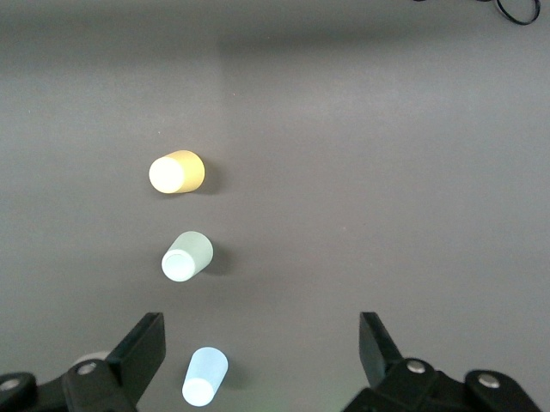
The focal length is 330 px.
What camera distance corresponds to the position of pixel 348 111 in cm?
56.7

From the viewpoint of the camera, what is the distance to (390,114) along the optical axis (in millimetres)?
565

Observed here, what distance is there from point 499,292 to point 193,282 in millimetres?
576

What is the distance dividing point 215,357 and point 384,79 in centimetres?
59.9

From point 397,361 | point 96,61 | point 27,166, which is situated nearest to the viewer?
point 397,361

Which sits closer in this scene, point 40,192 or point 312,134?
point 312,134

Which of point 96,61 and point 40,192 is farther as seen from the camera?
point 40,192

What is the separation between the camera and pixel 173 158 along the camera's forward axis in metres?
0.527

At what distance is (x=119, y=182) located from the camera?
1.999 ft

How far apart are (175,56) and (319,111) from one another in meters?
0.262

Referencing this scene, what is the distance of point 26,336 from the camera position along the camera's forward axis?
26.62 inches

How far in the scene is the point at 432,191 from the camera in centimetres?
58.6

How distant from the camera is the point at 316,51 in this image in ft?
1.811

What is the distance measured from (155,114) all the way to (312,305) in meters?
0.453

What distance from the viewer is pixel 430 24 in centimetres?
53.7

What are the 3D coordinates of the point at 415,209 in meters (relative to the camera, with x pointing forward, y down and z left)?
(0.593, 0.005, -0.247)

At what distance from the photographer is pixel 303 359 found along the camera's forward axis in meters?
0.658

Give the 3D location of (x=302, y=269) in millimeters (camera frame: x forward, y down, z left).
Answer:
(624, 117, -46)

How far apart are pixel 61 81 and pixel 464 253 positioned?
785 millimetres

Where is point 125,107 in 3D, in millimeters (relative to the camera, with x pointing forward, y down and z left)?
(584, -176, 269)

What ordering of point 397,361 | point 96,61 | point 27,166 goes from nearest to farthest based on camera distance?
point 397,361, point 96,61, point 27,166

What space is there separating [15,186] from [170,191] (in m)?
0.338

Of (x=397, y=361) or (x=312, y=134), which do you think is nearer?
(x=397, y=361)
